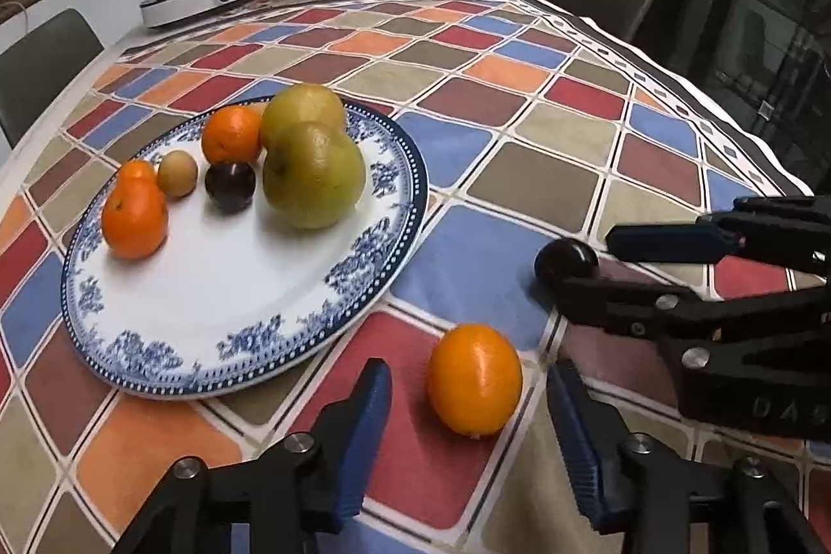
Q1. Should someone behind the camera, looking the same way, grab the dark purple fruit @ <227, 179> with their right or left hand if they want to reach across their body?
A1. right

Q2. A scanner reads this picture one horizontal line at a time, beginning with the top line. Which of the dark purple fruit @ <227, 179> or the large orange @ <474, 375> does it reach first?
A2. the dark purple fruit

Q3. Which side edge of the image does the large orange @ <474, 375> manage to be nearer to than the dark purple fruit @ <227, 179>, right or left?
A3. right

